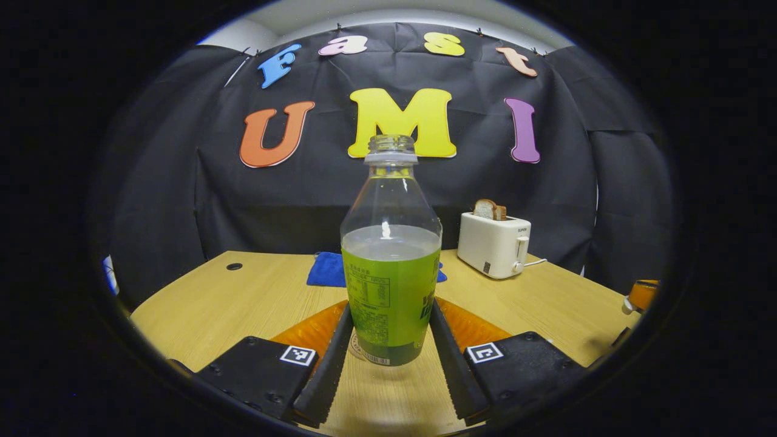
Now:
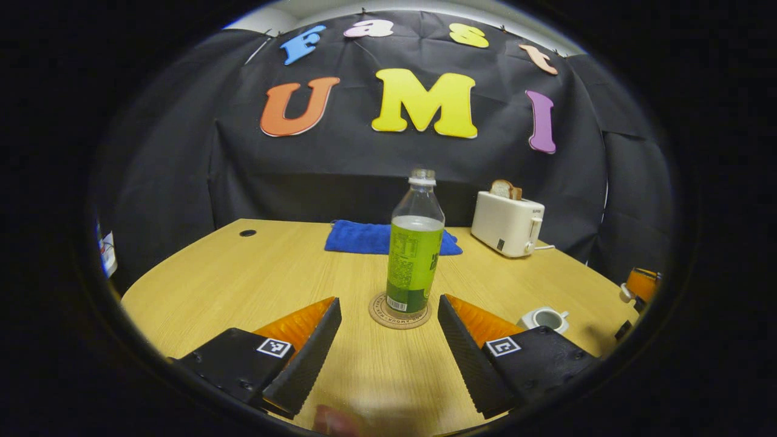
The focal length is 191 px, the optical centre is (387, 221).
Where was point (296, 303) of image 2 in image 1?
hidden
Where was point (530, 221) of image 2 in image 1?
[516, 241]
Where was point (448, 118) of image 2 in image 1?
[425, 138]
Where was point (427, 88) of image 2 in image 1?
[402, 108]
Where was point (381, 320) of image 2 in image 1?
[359, 356]
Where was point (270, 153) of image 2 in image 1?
[251, 184]
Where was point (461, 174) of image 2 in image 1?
[442, 196]
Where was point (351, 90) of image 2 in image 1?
[326, 115]
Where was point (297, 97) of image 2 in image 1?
[274, 124]
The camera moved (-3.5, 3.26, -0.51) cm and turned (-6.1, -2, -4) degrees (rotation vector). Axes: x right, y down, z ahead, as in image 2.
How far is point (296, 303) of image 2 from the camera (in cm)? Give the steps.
Same point in image 1: hidden, so can't triangulate
Depth by eye ≈ 22.7 cm
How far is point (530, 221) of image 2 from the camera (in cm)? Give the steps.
Same point in image 1: (516, 241)
Lens distortion: too large to triangulate
Depth by eye ≈ 36.8 cm
